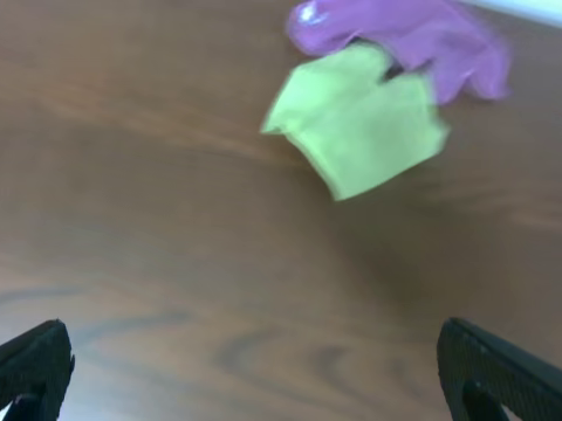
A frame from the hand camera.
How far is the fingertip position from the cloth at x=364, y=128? Something like 368 millimeters.
